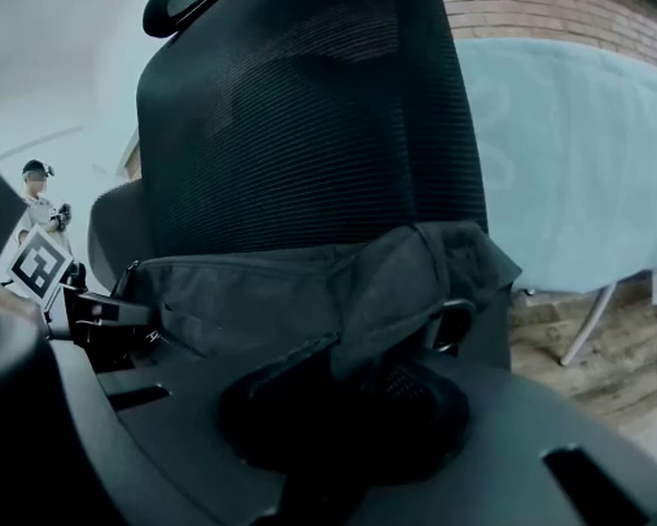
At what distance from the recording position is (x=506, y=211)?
0.441 feet

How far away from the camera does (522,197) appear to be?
0.399 ft

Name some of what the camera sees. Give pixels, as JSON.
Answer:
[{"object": "pale blue covered table", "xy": [578, 148]}]

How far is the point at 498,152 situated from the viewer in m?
0.115

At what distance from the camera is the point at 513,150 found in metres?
0.108

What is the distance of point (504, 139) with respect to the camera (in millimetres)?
107
